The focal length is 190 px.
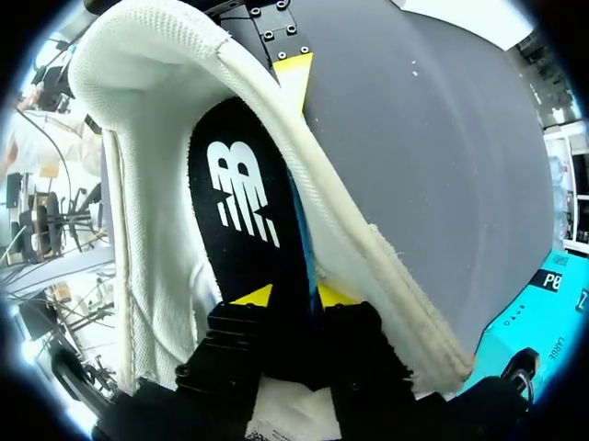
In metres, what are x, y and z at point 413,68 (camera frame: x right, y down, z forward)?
(0.105, -0.132, 0.111)

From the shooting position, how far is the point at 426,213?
0.121 metres

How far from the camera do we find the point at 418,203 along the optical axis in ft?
0.396

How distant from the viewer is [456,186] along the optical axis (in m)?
0.117

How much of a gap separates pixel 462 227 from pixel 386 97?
12.2 cm

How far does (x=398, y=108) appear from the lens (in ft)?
0.382

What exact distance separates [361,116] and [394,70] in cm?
6.4

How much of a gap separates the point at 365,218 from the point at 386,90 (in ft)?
0.334

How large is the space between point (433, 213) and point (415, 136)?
60mm

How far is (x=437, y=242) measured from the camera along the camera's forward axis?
12.1 centimetres

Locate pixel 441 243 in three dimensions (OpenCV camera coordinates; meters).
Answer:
(0.114, 0.021, 0.121)

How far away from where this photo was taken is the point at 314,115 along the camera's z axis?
0.400 ft

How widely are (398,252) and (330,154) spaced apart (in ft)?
0.274

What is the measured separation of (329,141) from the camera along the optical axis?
0.122 metres

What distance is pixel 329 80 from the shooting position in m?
0.119

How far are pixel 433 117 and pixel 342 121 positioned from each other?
8.2 centimetres

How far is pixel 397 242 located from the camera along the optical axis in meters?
0.124

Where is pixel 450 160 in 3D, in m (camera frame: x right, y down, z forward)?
(0.124, -0.045, 0.116)
